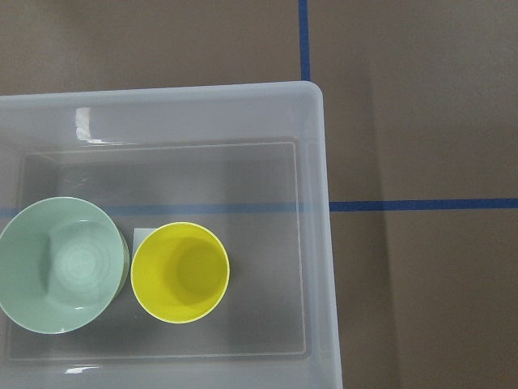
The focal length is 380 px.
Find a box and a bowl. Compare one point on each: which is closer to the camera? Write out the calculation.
Box: pixel (320, 243), depth ≈ 29.7 cm
Bowl: pixel (61, 264), depth ≈ 37.7 cm
Comparison: 29.7 < 37.7
Answer: box
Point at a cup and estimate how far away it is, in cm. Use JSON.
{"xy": [180, 271], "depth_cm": 36.9}
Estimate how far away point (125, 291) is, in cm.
37.3
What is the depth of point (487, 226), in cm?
37.1
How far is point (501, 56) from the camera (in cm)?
40.2
